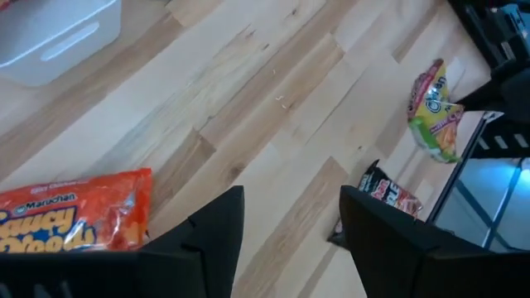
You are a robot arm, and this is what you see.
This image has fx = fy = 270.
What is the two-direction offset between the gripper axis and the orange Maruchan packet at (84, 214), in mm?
Go 184 mm to the left and 86 mm down.
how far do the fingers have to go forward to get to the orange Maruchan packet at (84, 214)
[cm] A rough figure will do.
12 cm ahead.
